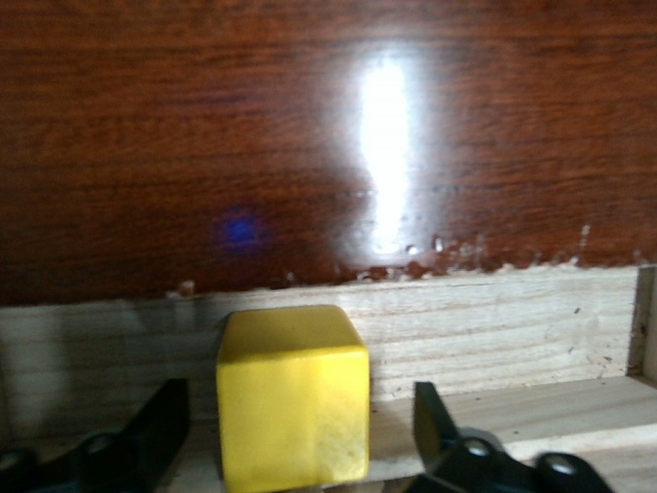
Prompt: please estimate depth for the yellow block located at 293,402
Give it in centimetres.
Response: Close to 12.2 cm.

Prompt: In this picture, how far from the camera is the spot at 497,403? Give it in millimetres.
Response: Its depth is about 188 mm.

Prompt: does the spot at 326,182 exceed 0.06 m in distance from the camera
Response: yes

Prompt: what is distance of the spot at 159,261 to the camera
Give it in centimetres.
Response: 8.1 cm.

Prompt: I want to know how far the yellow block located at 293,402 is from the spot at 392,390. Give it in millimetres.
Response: roughly 81 mm

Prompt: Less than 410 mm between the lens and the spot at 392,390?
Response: yes

